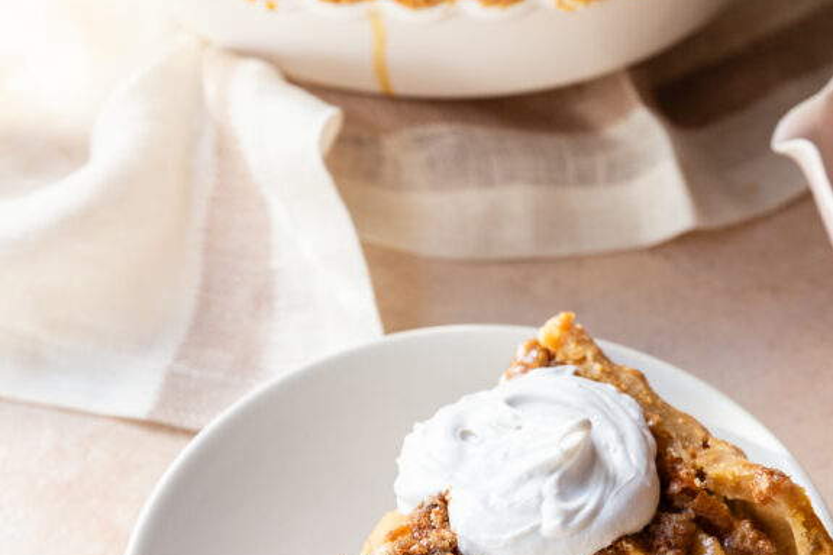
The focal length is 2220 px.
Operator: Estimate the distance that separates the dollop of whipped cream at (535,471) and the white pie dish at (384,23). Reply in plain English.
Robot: Close to 19.3 centimetres.
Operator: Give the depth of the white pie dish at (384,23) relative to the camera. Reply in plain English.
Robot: 68.8 centimetres or so.
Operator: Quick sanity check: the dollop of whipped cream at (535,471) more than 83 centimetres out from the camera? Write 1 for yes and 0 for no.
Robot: 0
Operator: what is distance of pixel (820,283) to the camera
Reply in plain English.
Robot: The depth is 72.0 centimetres.
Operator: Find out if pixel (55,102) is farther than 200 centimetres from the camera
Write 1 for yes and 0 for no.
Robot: 0
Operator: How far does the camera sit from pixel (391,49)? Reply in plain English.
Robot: 70.7 centimetres.
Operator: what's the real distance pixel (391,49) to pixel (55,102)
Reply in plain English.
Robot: About 13.6 centimetres, straight-line.
